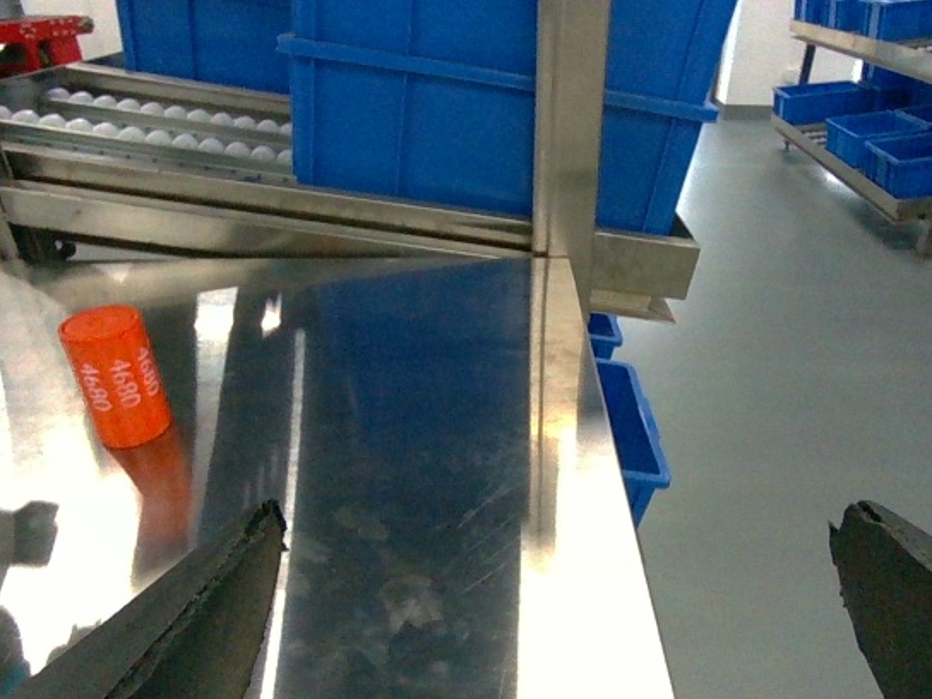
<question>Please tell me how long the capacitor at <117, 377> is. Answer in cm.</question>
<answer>It's 9.3 cm long.</answer>
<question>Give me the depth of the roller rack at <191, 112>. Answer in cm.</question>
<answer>The roller rack at <191, 112> sits about 110.3 cm away.</answer>
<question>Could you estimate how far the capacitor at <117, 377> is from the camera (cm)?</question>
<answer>I'd say 42.1 cm.</answer>
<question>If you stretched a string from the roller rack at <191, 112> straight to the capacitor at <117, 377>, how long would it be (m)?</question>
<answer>Around 0.839 m, point to point.</answer>
